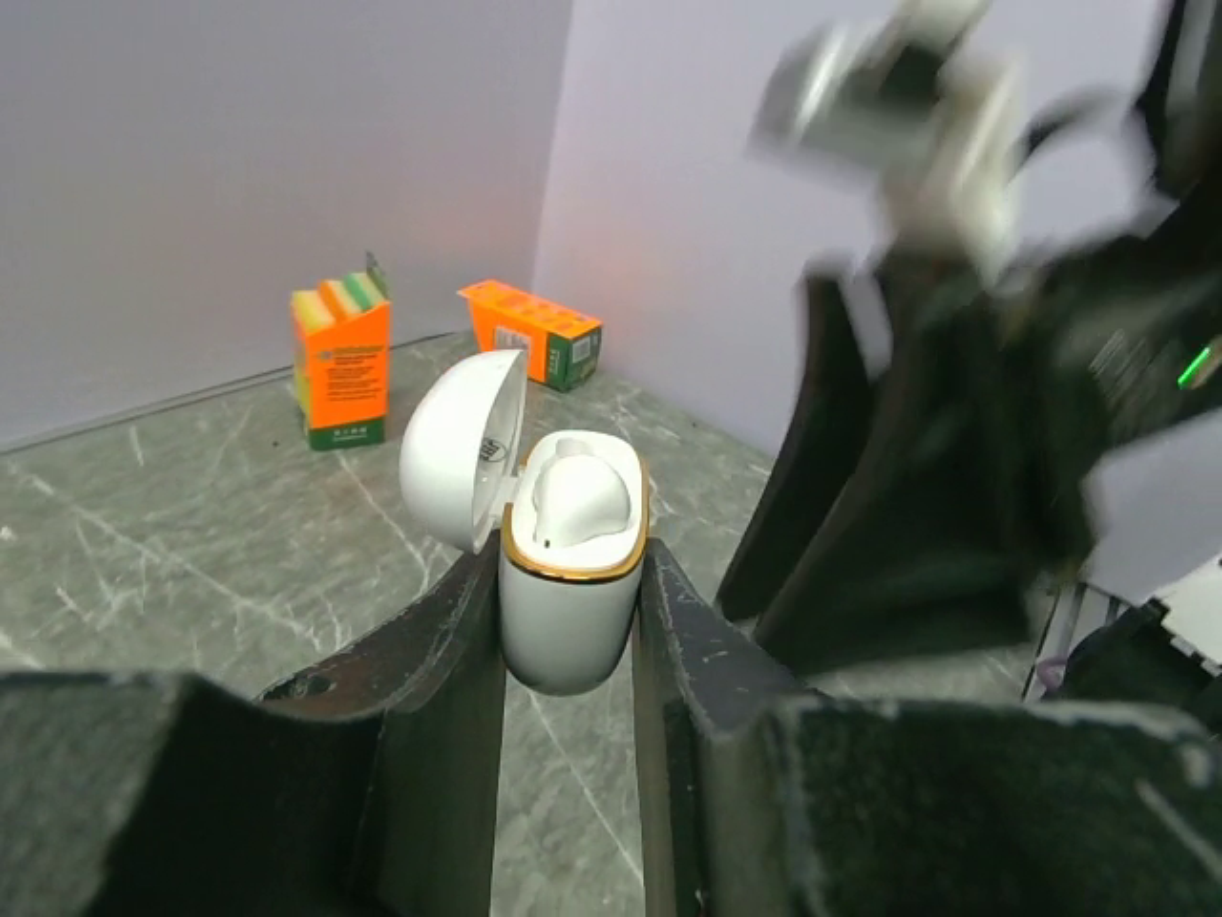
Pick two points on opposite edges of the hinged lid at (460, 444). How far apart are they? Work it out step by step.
Actual size: about 3.1 cm
Opposite edges: (449, 544), (471, 356)
Size in the image = sqrt((471 - 449)^2 + (544 - 356)^2) = 189 px
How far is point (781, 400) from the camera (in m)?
0.844
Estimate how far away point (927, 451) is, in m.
0.182
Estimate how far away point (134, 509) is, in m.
0.564
